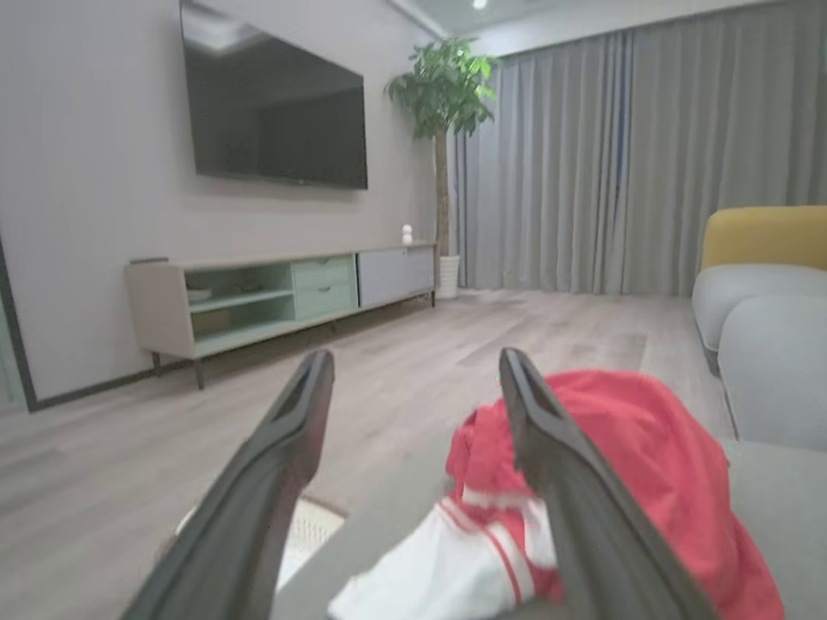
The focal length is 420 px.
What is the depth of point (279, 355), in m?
2.141
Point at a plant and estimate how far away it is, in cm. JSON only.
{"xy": [442, 91], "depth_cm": 308.3}
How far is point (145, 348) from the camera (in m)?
1.842
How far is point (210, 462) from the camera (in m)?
1.156
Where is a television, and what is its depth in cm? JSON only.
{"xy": [273, 100], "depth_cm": 215.0}
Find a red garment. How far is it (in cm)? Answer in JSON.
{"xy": [664, 455], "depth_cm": 26.1}
